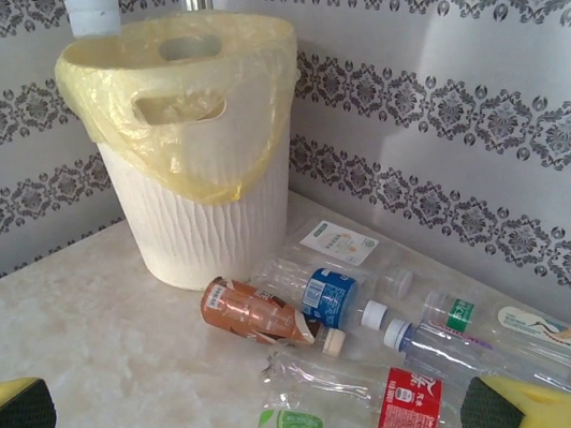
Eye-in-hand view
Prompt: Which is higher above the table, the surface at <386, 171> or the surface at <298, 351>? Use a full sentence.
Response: The one that's higher is the surface at <386, 171>.

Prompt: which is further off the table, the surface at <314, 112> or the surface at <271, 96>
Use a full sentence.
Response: The one that's higher is the surface at <271, 96>.

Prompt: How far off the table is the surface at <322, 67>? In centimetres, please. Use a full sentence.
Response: Relative to the table, the height of the surface at <322, 67> is 22.2 cm.

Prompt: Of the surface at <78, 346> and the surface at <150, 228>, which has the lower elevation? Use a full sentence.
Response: Of the surface at <78, 346> and the surface at <150, 228>, the surface at <78, 346> is lower.

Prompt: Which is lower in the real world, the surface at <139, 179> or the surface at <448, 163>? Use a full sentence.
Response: Of the surface at <139, 179> and the surface at <448, 163>, the surface at <448, 163> is lower.

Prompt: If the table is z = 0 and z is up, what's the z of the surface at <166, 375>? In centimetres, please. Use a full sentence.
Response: Relative to the table, the height of the surface at <166, 375> is 0.0 cm.

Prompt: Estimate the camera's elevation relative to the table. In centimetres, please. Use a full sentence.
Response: The lens's height over the table is 39.7 cm.

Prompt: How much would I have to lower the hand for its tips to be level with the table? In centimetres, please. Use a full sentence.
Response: The fingertips are 31.3 cm off the table.

